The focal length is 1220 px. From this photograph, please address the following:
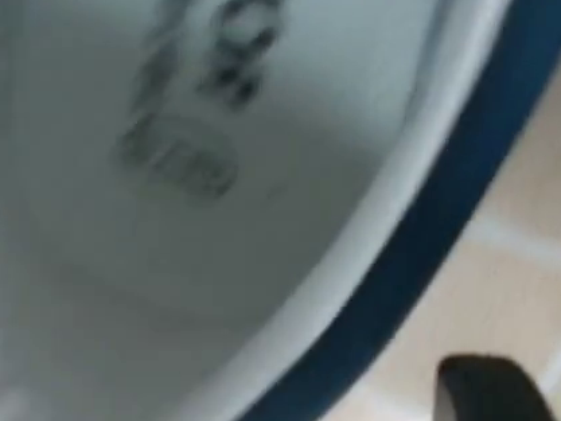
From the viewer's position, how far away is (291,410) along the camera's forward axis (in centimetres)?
14.6

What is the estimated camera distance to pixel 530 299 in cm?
20.5

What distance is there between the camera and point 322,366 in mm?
144

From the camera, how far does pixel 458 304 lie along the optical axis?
20.8 centimetres

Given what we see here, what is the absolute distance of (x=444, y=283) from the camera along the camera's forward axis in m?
0.207

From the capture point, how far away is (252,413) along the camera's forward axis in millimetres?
145

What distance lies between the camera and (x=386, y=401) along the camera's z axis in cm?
22.1
